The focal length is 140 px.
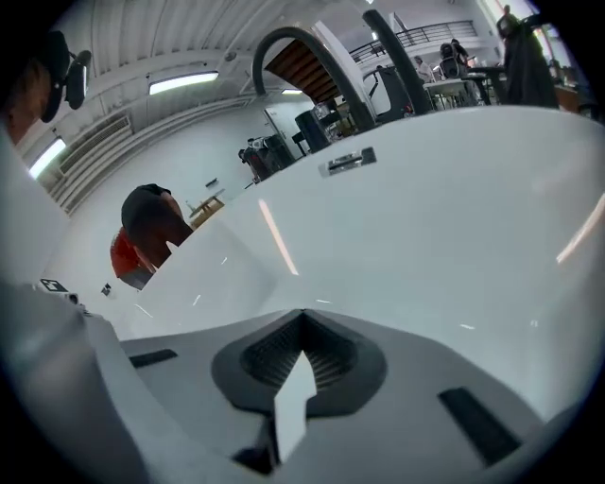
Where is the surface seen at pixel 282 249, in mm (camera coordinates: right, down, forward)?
(-75, 43, 486)

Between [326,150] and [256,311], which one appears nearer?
[326,150]

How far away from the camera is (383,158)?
0.173m

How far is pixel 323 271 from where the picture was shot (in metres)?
0.432

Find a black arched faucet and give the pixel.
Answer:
(329,61)

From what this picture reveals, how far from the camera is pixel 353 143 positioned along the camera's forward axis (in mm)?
182

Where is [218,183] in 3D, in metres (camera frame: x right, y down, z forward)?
(-1.754, -1.082, 2.603)

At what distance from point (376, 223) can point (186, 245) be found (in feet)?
2.487

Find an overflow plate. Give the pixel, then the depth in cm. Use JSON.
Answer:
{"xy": [346, 161], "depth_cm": 20.6}

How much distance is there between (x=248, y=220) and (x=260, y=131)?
13.259 ft

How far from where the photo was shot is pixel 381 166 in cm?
18.1

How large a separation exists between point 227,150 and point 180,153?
1.018 meters

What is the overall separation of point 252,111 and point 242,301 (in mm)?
4654

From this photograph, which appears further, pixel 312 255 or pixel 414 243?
pixel 312 255

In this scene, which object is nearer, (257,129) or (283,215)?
(283,215)

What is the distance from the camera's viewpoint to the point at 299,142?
2.289 metres

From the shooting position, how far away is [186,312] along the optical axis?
0.485 m

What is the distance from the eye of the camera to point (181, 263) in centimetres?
53.5

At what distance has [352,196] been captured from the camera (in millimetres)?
238
